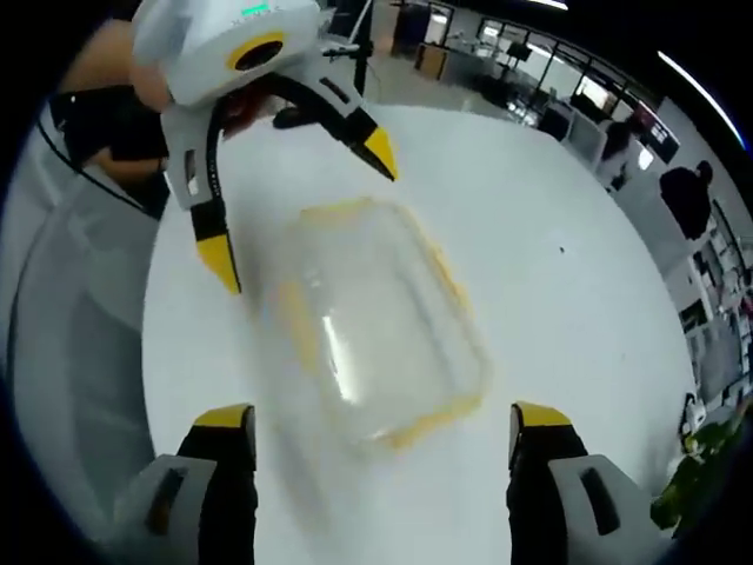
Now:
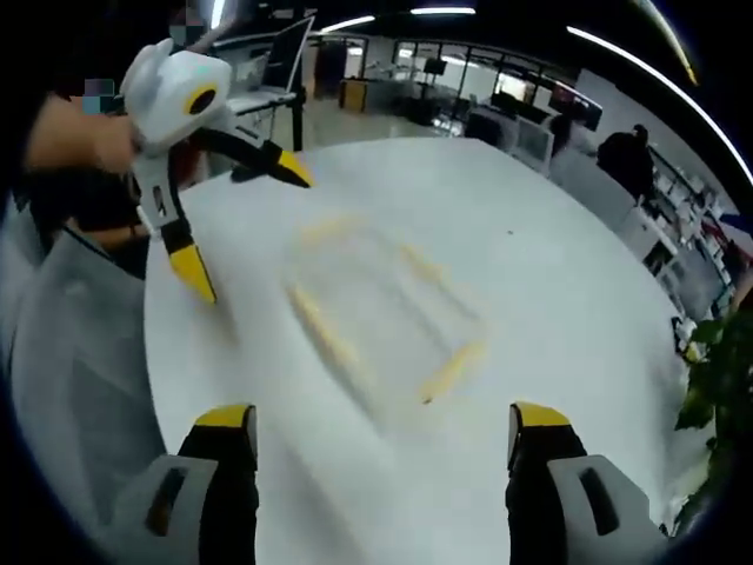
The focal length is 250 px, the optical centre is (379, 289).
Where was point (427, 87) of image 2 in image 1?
[508, 70]
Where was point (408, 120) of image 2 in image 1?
[483, 98]
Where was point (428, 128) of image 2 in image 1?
[502, 111]
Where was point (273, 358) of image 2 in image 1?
[261, 340]
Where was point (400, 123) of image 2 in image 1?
[474, 98]
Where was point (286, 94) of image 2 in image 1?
[348, 45]
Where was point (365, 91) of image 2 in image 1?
[444, 59]
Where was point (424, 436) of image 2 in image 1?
[390, 465]
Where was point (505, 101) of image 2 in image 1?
[584, 105]
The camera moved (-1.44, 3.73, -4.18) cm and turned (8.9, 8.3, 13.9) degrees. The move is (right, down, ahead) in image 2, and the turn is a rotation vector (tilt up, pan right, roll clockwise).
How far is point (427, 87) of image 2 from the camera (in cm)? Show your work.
In image 1: (508, 70)
Lens distortion: too large to triangulate
Depth by eye ≈ 339.7 cm
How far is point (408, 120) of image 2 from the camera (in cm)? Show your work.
In image 1: (483, 98)
Lens distortion: too large to triangulate
Depth by eye ≈ 370.2 cm
